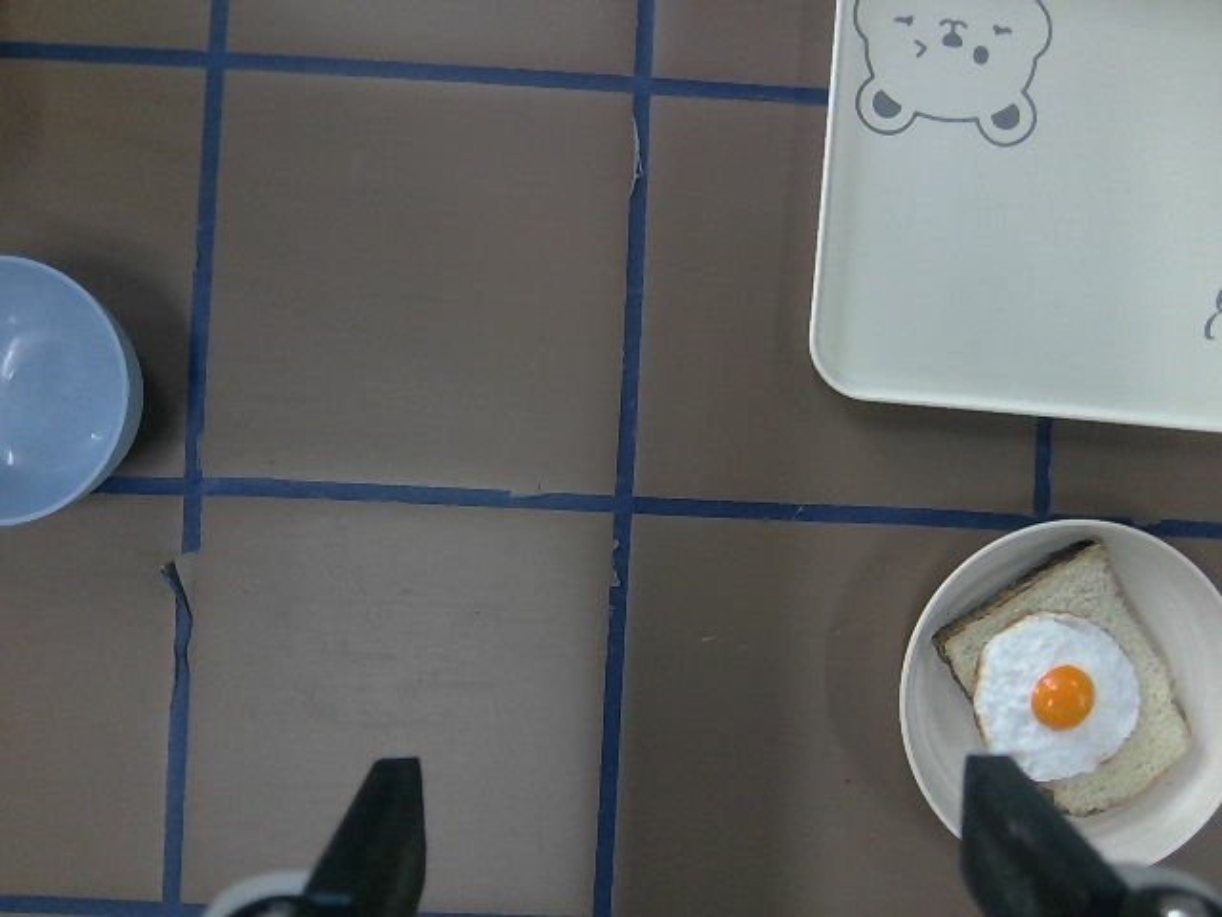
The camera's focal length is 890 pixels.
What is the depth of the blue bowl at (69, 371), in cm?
44.9
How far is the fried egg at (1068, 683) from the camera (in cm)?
49.4
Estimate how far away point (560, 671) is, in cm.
49.7
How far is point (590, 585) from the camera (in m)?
0.498
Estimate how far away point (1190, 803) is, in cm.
48.8
